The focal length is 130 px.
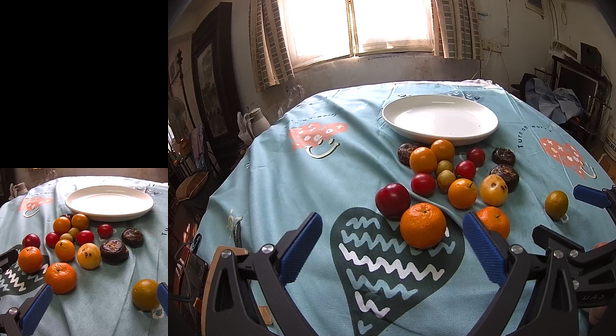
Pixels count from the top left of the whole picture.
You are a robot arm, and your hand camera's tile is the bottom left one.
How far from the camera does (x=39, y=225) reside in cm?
31.7

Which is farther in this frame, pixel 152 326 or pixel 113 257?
pixel 113 257

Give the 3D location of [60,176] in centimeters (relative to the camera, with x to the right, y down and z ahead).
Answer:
(-28.3, -80.5, 115.8)

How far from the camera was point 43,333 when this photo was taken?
122mm

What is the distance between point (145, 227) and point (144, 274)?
0.127 m

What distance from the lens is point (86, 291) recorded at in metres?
0.167

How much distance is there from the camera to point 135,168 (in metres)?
0.872

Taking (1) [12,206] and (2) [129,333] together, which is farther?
(1) [12,206]

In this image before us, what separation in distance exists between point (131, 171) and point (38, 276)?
1163 mm

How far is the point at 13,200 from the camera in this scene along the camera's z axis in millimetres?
497

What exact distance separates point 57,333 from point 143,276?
0.142 metres

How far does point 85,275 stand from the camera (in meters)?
0.185

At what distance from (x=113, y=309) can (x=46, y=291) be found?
84 millimetres

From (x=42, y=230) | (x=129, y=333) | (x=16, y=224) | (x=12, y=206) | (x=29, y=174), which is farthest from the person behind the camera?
(x=29, y=174)

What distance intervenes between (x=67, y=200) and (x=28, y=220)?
0.439 ft

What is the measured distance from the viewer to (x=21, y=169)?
48.04 inches

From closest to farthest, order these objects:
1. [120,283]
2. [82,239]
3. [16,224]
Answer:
[120,283]
[82,239]
[16,224]

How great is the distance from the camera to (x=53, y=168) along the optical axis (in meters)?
1.121

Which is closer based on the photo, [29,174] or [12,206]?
[12,206]

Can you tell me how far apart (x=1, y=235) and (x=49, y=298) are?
1.021 feet

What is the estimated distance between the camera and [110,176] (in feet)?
2.073

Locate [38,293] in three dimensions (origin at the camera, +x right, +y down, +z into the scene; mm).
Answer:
(-38, 33, 94)

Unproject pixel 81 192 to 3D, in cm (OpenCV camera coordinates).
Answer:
(-1.5, -20.4, 39.9)
